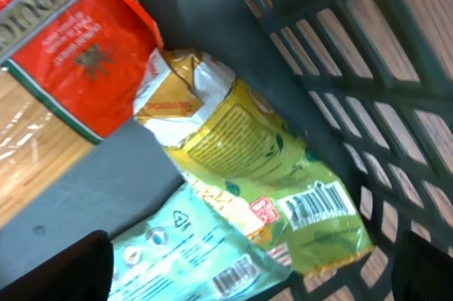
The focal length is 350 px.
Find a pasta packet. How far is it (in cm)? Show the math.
Position in the image: (249, 167)
Edge pixels: (150, 61), (343, 265)
Apparent size = √((343 - 150)² + (265 - 61)²) = 281 px
Physical size ≈ 13.4 cm
Distance from the camera = focal length · physical size / apparent size = 350 · 13.4 / 281 = 16.7 cm
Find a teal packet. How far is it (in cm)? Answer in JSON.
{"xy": [192, 267], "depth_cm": 20.0}
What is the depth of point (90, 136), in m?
0.178
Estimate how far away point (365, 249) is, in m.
0.172
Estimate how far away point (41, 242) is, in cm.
21.4
